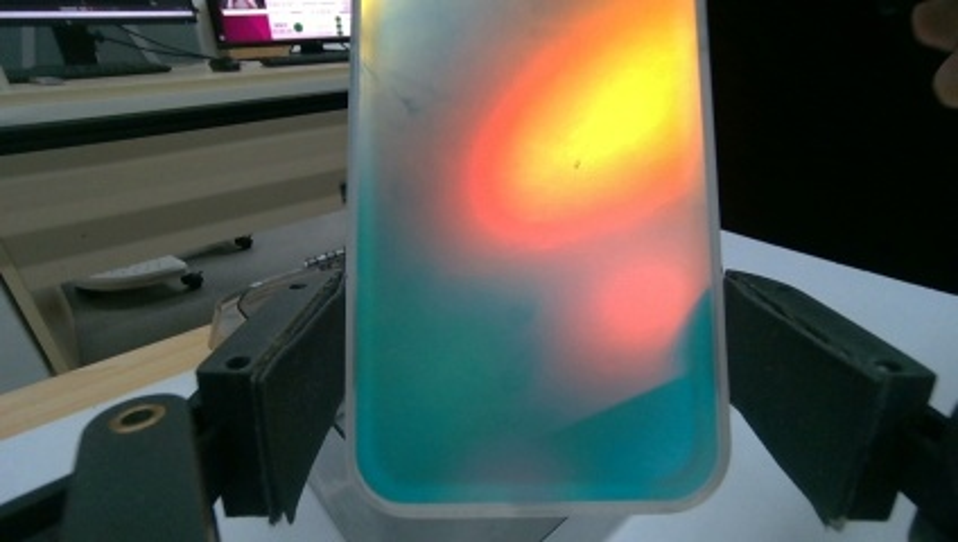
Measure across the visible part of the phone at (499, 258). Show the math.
Physical span ≈ 6.5 cm
Endpoints: (349, 258), (717, 258)
Span in pixels = 717 - 349 = 368 px
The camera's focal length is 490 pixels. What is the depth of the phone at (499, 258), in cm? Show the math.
Depth = focal length · physical span / span in pixels = 490 · 6.5 / 368 = 8.7 cm
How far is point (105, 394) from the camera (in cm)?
36.7
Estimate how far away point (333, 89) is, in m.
1.093
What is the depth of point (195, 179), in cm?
122.0
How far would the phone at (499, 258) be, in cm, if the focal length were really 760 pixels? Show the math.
Depth = focal length · physical span / span in pixels = 760 · 6.5 / 368 = 13.4 cm
